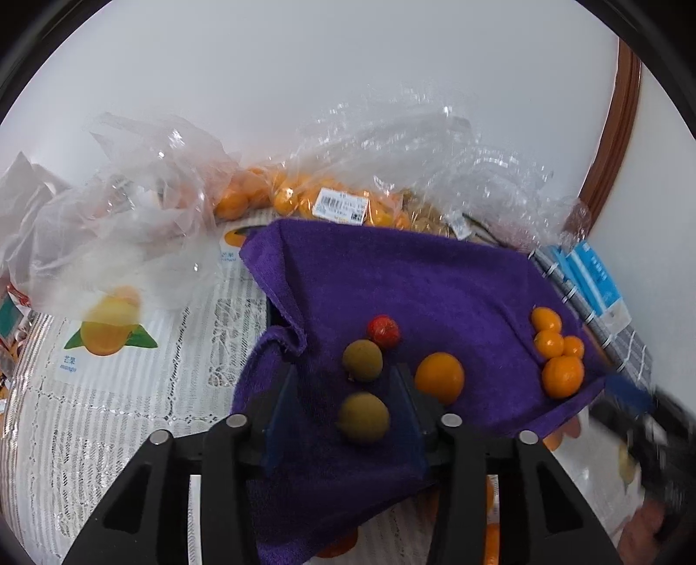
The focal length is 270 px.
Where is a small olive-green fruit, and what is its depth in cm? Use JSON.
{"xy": [361, 356], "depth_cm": 15.8}
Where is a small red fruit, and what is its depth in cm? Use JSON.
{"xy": [383, 330], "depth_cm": 17.7}
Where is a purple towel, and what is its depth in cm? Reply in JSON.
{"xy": [465, 300], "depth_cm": 25.0}
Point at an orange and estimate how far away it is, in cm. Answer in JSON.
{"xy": [438, 373], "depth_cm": 14.9}
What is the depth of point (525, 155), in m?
0.372
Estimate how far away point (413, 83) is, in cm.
27.5
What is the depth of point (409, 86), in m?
0.277
